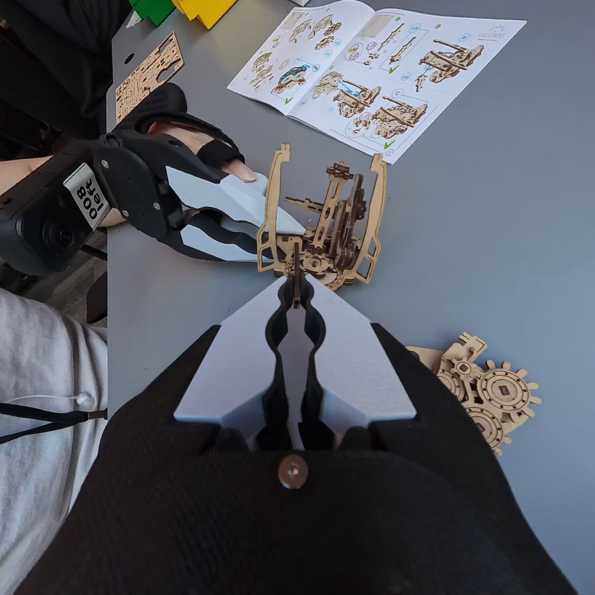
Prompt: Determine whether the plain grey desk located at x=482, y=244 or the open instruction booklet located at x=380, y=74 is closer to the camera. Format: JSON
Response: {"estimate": "plain grey desk"}

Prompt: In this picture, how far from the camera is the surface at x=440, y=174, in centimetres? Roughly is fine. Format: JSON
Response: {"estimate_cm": 18}

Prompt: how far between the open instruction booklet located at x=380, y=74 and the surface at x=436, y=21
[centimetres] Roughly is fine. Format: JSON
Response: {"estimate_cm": 6}

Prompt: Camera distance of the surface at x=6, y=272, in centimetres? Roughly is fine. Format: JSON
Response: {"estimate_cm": 237}

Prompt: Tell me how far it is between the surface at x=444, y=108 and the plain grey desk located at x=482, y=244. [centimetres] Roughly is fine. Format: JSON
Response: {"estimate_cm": 12}

